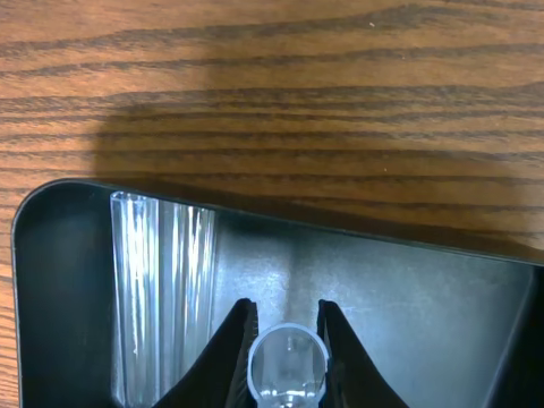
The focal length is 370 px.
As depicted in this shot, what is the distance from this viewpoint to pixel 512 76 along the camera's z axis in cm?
12.6

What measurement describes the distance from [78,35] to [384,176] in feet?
0.418

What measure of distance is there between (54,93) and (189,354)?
0.400 ft

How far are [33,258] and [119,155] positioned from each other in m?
0.050

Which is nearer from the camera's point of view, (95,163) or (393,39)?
(393,39)

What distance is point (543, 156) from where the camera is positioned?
130mm

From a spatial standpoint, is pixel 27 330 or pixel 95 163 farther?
pixel 95 163

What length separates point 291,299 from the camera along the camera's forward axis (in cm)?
15.3

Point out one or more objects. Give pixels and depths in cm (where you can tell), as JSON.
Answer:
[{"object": "clear tube", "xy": [288, 362]}, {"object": "tray", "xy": [435, 329], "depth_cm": 14.9}]

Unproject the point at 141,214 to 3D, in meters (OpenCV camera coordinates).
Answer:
(-0.052, 0.004, 0.150)

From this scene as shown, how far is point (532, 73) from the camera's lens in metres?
0.125

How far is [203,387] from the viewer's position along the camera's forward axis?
0.064m

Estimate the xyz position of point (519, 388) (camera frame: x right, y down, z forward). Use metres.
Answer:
(0.097, 0.072, 0.139)

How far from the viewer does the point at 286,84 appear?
13.6 cm

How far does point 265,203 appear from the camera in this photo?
0.146 m

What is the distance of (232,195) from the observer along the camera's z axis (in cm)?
14.7

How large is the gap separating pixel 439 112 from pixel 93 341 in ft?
0.535
